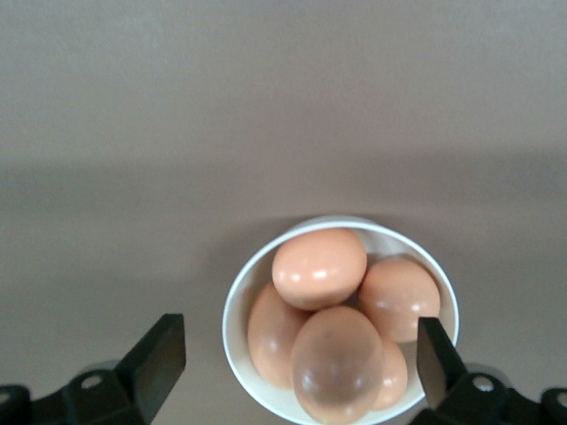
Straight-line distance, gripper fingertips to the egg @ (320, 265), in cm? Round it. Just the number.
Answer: 3
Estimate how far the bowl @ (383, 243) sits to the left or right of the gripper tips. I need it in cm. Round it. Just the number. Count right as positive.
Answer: 4
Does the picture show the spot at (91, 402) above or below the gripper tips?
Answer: below
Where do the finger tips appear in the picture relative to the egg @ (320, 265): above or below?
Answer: below
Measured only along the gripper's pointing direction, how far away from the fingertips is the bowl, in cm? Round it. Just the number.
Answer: 6
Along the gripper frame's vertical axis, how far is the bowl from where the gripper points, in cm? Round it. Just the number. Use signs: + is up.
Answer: 2
